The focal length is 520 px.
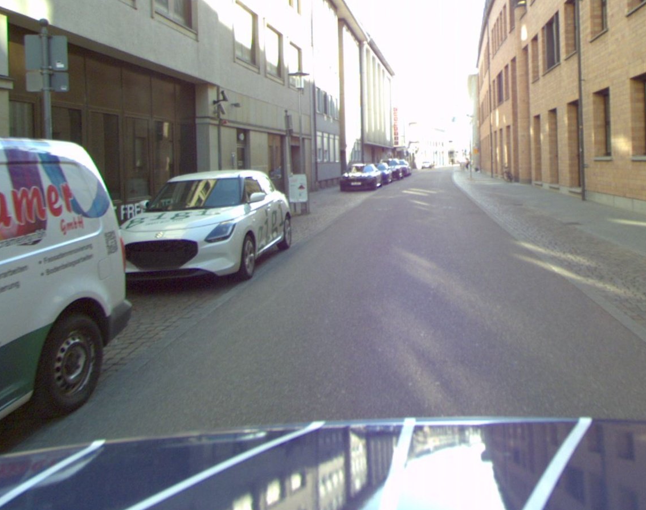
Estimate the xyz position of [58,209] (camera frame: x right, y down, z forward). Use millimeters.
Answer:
(-1749, -346, 3887)

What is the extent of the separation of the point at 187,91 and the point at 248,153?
387 cm

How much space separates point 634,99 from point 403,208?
773 centimetres

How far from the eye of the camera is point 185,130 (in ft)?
48.4

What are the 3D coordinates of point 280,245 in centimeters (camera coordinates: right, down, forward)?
(-64, -22, 921)

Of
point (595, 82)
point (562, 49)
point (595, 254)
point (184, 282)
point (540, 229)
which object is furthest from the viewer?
point (562, 49)

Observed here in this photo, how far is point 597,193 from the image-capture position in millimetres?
14896

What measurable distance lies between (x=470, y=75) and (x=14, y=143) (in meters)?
69.8

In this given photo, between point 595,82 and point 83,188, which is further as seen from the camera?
point 595,82

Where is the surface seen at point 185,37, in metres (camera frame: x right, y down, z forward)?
(-3.43, -5.54, 13.20)

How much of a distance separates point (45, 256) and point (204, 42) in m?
12.2

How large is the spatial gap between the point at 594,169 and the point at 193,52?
40.5ft

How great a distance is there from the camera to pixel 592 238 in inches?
397

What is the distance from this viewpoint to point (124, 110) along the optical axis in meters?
11.9

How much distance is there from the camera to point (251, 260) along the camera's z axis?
7.50 metres

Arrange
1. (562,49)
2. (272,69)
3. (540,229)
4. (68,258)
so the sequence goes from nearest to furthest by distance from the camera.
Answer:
(68,258), (540,229), (562,49), (272,69)

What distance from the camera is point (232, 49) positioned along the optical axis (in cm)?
1646

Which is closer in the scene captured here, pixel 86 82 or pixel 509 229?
pixel 86 82

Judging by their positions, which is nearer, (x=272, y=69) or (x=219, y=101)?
(x=219, y=101)

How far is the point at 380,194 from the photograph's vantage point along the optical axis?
2336 cm

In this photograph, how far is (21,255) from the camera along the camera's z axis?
346 cm

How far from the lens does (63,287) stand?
378 centimetres

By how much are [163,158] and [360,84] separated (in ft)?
98.7
